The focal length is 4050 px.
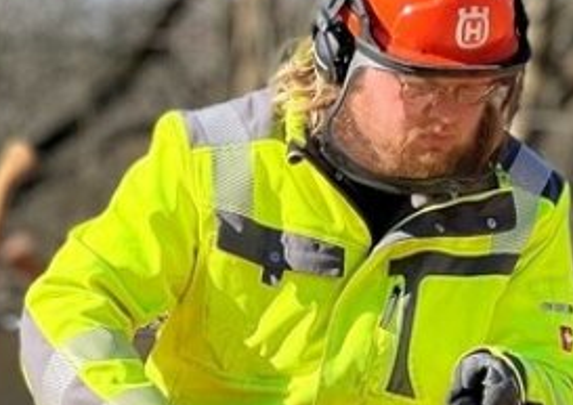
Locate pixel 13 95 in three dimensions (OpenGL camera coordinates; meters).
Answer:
(-1.81, 0.71, -27.02)

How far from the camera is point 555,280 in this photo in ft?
23.3

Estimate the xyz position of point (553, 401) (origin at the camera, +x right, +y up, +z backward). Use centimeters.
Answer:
(43, -32, -656)

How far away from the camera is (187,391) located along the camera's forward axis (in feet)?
22.4

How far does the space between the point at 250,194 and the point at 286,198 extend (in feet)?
0.23

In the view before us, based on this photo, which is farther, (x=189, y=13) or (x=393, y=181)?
(x=189, y=13)

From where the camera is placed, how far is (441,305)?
677 cm

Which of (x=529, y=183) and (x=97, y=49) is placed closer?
(x=529, y=183)

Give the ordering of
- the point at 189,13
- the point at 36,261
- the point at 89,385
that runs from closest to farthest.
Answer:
the point at 89,385 → the point at 36,261 → the point at 189,13

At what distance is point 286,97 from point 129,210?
17.3 inches

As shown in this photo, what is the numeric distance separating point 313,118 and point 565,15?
16703mm

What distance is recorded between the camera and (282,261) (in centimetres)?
661

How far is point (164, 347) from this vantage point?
22.5ft

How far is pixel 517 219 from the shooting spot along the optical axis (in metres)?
6.87

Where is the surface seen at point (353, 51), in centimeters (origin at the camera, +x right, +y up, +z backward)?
(11, 24, -658)

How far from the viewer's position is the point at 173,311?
676 centimetres

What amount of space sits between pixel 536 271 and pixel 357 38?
28.9 inches

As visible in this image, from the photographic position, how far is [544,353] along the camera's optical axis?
6.92m

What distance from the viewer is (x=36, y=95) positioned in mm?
27192

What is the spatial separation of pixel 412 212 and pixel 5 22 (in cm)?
1936

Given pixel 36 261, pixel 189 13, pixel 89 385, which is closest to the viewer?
pixel 89 385

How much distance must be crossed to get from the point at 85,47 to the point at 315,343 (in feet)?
66.6

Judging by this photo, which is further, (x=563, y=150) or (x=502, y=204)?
(x=563, y=150)
